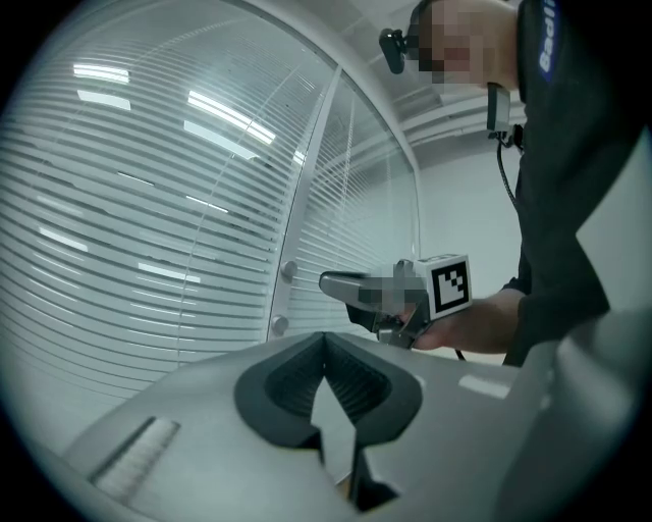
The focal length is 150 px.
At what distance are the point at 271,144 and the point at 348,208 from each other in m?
0.271

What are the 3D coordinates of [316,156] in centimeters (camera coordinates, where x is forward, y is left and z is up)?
(36.7, 2.7, 27.4)

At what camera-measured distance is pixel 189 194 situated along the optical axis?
0.642ft

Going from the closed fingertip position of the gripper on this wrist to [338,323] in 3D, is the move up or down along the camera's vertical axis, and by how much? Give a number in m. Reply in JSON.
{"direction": "down", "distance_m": 0.115}

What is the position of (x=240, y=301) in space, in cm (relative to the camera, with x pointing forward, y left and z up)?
(25.3, 15.5, -7.7)

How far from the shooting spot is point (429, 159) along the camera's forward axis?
1.214 meters

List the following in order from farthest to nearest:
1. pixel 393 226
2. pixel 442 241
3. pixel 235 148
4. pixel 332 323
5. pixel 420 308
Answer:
pixel 442 241
pixel 393 226
pixel 332 323
pixel 235 148
pixel 420 308

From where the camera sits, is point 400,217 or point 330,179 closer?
point 330,179

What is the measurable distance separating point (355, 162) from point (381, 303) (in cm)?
51.6

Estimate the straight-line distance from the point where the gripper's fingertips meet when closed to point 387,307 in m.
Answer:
0.088

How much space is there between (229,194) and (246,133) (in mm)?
153

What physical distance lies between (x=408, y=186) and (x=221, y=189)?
3.676 feet

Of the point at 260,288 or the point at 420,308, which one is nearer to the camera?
the point at 420,308

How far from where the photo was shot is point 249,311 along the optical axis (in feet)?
0.853

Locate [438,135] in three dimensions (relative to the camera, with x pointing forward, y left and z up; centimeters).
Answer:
(96.7, -100.5, 111.0)

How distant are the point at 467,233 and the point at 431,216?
1.009ft

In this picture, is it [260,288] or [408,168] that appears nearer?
[260,288]

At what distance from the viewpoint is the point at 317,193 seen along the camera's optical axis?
1.195 ft

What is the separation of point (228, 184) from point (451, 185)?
1532 mm

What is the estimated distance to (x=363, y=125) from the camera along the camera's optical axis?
1.909 ft

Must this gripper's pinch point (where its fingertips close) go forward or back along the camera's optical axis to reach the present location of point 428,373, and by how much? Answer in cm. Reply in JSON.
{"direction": "back", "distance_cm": 6.4}

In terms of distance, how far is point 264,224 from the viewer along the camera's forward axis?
0.286m

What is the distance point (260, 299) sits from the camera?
0.274 m

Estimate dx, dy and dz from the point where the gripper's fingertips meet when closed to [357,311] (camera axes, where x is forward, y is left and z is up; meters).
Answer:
(0.110, -0.038, -0.025)

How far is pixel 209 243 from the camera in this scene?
0.221 m

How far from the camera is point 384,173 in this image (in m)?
0.669

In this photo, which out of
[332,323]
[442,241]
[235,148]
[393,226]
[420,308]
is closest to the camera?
[420,308]
